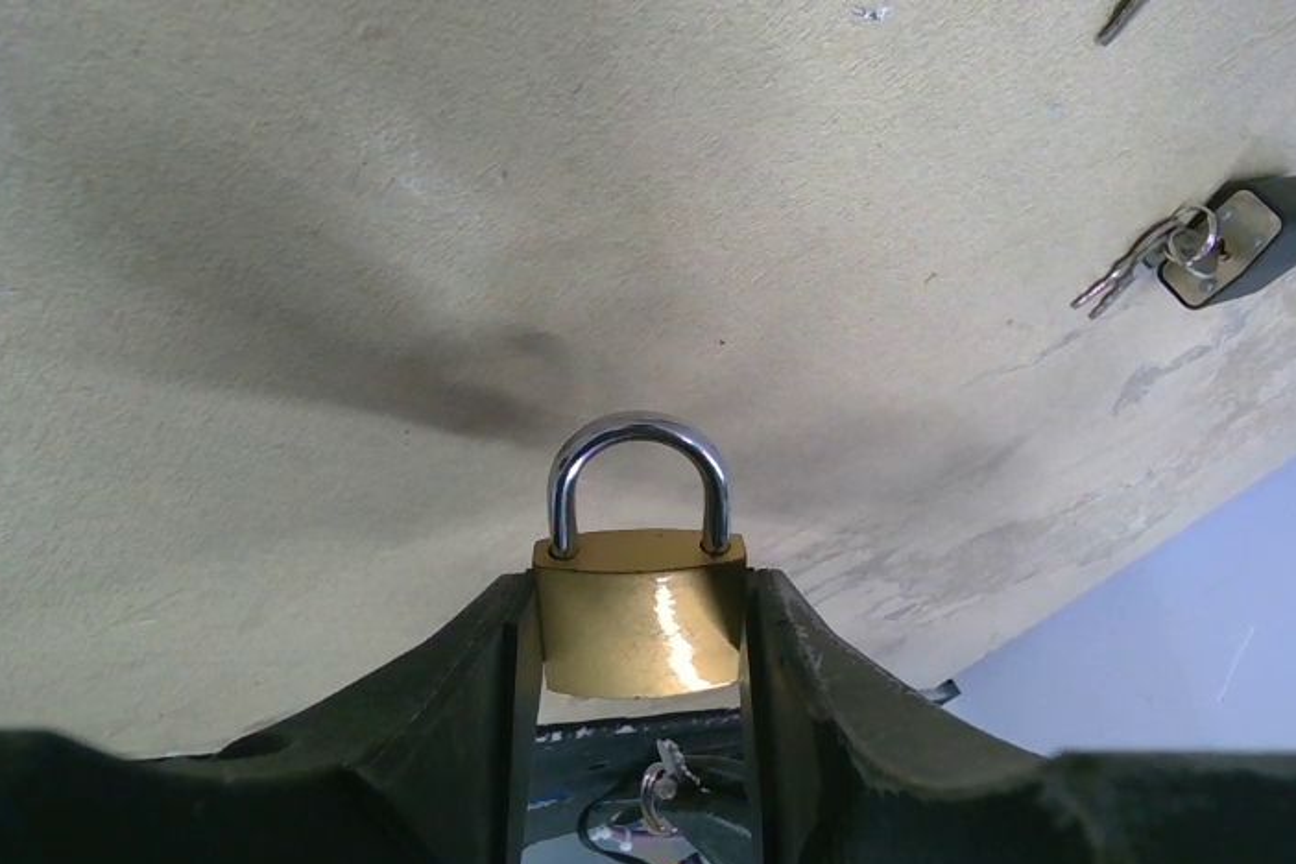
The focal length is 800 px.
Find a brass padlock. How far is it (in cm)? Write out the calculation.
Position in the image: (636, 586)
Edges: (534, 555), (744, 555)
Size in the image = 744 − 534 = 210 px
True size ≈ 3.7 cm
Depth = focal length × true size ÷ size in the image = 800 × 3.7 ÷ 210 = 14.1 cm
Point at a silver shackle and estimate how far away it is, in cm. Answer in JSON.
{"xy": [630, 425], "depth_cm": 12.4}
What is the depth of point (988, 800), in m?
0.041
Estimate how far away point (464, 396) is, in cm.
14.6
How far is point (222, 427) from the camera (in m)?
0.128
